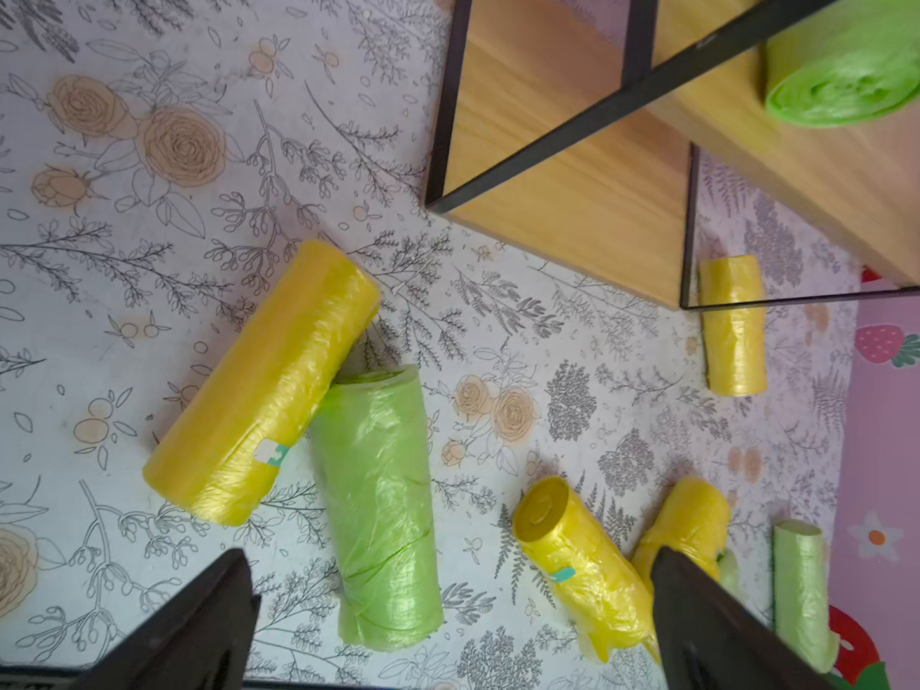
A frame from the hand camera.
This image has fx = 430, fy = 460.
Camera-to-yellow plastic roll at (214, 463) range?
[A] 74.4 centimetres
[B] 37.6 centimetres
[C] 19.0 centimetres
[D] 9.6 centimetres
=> C
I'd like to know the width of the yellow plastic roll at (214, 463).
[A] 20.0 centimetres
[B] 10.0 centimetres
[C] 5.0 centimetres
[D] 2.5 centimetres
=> C
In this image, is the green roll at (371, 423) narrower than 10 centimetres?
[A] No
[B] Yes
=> B
